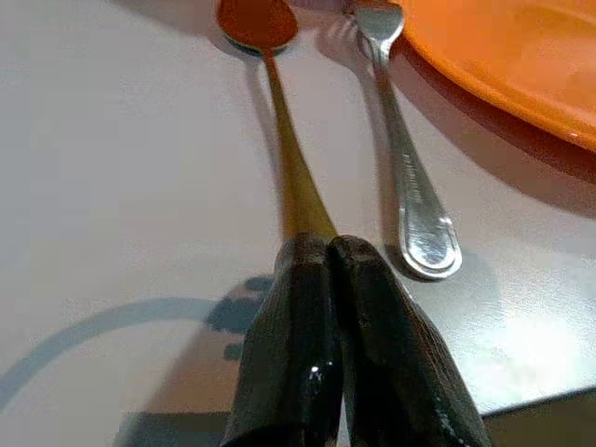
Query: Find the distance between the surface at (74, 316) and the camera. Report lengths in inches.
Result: Depth: 3.8 in.
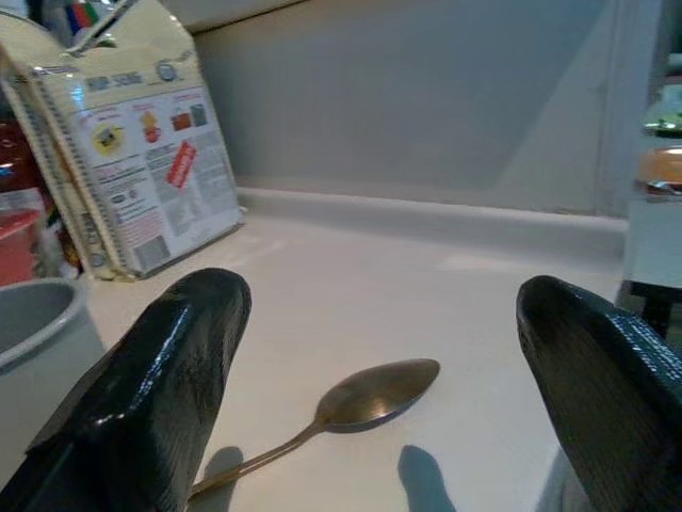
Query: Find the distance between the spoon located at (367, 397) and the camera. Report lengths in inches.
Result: Depth: 8.3 in.
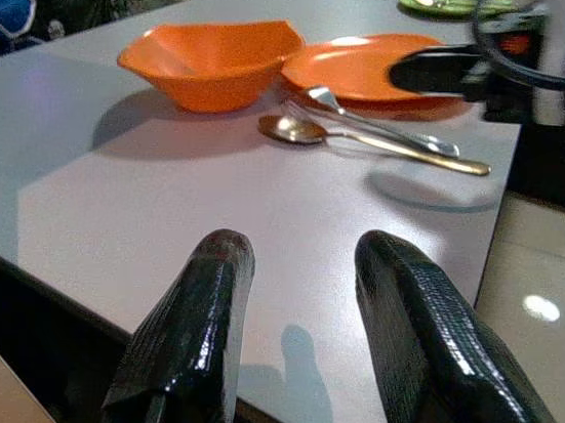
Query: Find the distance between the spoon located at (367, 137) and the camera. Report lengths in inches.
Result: Depth: 14.3 in.
